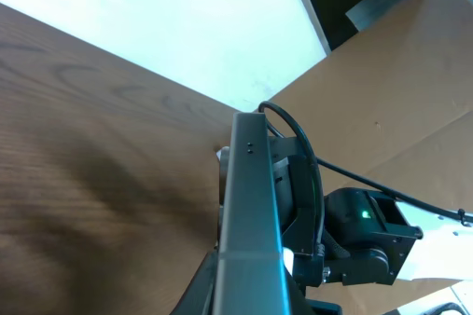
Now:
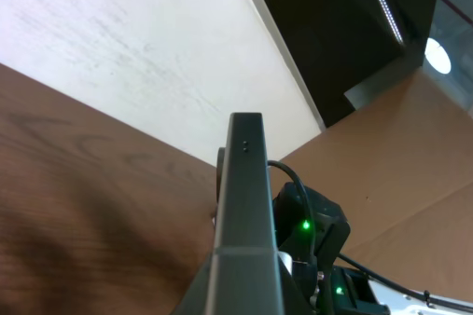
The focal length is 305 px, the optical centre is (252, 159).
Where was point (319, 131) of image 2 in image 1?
[324, 54]
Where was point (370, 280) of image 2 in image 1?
[398, 202]
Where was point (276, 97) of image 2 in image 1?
[276, 14]
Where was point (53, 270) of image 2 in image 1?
[47, 212]
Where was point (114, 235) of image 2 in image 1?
[111, 172]
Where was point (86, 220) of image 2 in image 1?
[77, 157]
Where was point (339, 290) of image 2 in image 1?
[365, 214]
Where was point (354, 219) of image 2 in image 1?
[361, 146]
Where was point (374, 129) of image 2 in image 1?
[384, 47]
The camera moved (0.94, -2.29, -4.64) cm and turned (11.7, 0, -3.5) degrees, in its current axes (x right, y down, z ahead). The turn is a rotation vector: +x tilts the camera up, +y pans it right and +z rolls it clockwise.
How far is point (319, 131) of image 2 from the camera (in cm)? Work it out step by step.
In image 1: (324, 54)
Lens distortion: small
Without the rotation = (324, 54) rotated by (-11.7, 0, 3.5) degrees = (325, 124)
Parallax in y = 124 - 131 = -7 px, too small to triangulate
Depth by eye ≈ 117.3 cm
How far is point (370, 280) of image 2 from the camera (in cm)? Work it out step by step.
In image 1: (398, 202)
Lens distortion: small
Without the rotation = (398, 202) rotated by (-11.7, 0, 3.5) degrees = (401, 278)
Parallax in x = 401 - 370 = 31 px
Pixels from centre = 401 - 252 = 149 px
Depth = (focal length * move right - pixels from centre * move ahead) / parallax = (305 * 0.94 - 149 * (-4.64)) / 31 = (286.7 - (-691.36)) / 31 = 978.06 / 31 = 31.6 cm
